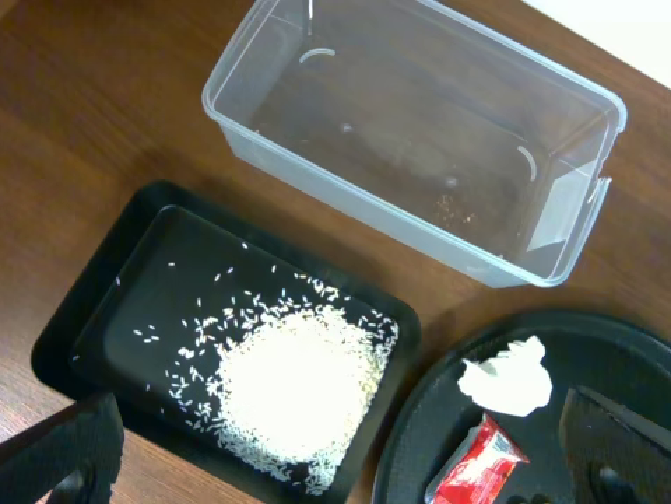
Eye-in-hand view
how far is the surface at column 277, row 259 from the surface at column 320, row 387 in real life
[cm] 12.1 cm.
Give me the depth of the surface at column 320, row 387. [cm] 39.9 cm.
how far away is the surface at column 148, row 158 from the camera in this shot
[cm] 43.7 cm.
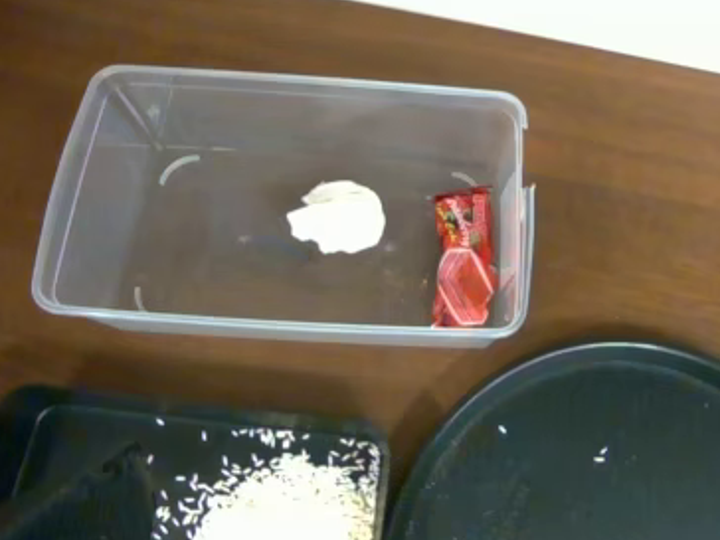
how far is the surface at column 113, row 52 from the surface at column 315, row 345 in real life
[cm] 33.6 cm.
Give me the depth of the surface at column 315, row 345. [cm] 51.3 cm.
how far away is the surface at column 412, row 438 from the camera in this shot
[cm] 48.4 cm.
